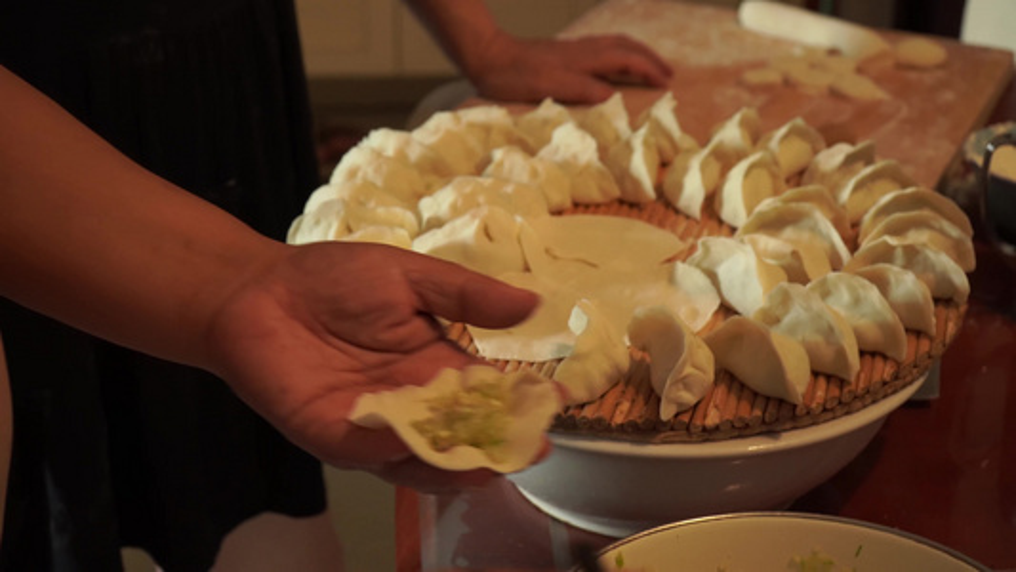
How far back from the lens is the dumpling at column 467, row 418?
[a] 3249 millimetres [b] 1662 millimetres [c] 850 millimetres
[c]
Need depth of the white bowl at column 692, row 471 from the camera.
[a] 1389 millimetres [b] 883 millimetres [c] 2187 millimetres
[b]
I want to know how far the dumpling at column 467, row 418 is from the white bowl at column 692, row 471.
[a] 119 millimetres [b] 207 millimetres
[a]
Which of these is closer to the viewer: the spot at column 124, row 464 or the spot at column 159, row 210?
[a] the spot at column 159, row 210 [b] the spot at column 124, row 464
[a]
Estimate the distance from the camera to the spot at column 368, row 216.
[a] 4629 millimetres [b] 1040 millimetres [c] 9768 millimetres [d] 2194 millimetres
[b]
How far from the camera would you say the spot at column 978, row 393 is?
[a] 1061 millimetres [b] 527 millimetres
[a]
